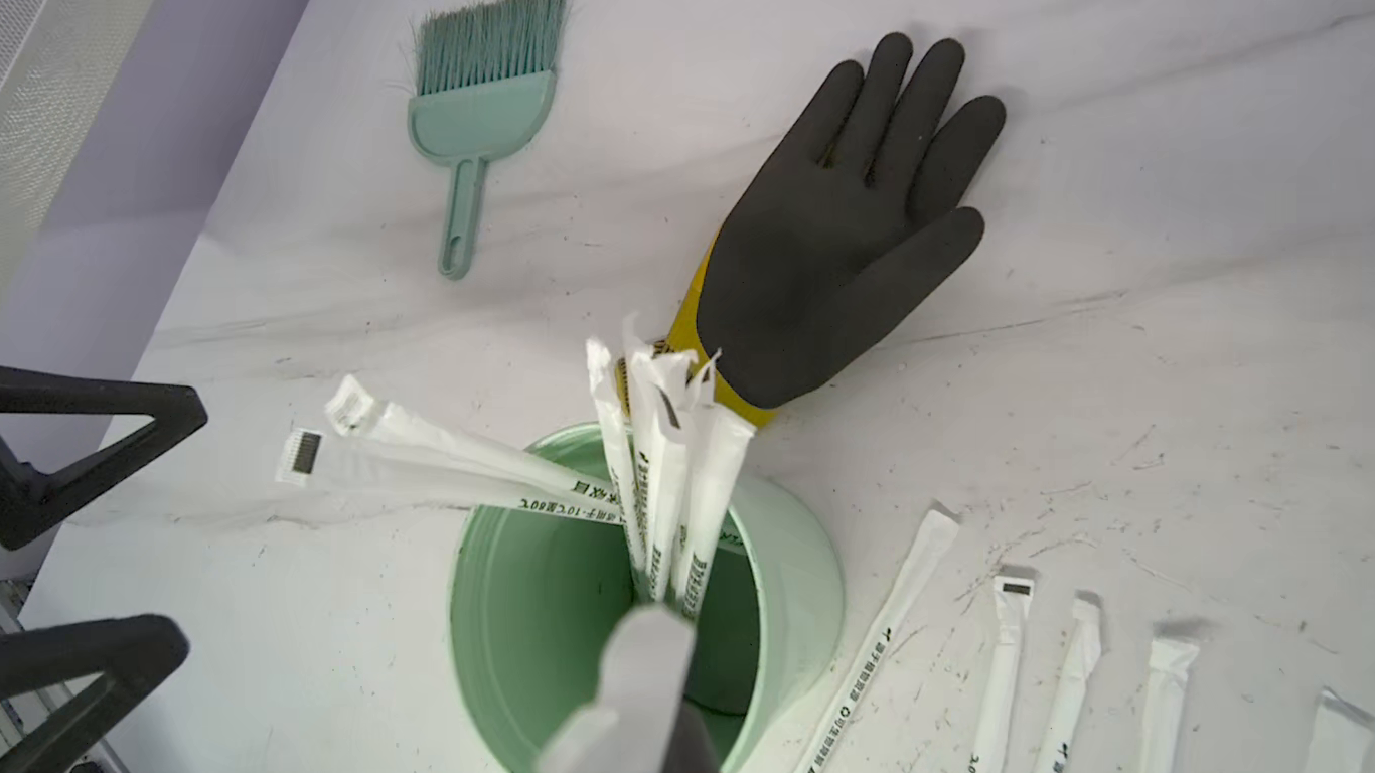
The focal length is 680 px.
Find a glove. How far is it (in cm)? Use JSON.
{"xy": [845, 236], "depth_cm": 33.5}
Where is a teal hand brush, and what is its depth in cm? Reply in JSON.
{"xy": [488, 46], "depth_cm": 47.6}
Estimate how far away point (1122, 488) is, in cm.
28.4
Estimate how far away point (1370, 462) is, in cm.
25.5
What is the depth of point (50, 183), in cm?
41.2
